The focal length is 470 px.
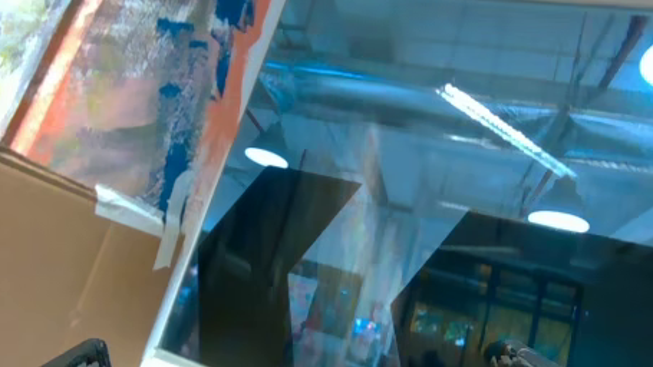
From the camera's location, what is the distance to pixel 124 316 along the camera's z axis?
767 mm

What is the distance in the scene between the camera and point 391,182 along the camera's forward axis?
0.909 metres

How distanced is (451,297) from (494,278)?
0.080 m

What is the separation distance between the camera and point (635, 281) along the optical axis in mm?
778

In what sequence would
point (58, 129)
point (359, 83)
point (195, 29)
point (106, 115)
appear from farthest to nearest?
point (359, 83)
point (195, 29)
point (106, 115)
point (58, 129)

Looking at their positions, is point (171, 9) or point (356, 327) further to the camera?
point (356, 327)

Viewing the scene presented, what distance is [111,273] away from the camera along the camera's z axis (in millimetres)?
718

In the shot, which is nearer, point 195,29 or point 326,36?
point 195,29

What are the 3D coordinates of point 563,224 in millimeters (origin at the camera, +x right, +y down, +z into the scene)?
(408, 71, 827)

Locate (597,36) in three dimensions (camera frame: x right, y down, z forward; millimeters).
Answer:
(522, -284, 939)

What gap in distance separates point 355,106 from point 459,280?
403 millimetres

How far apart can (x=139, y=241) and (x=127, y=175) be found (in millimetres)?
125

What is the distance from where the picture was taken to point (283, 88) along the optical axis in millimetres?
1029

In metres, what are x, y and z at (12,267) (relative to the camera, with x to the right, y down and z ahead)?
(-0.390, 0.104, 0.547)

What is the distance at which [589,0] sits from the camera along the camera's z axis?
3.135 ft

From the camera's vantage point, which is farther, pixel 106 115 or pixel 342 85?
pixel 342 85

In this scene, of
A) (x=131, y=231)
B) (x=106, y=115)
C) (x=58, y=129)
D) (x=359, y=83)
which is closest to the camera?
(x=58, y=129)

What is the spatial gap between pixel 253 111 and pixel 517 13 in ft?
1.914

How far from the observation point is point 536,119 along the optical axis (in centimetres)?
90.0

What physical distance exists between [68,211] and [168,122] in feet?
0.801

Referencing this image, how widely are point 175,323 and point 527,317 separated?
64.3 cm

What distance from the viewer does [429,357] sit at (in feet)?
2.604

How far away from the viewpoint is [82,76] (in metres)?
0.608
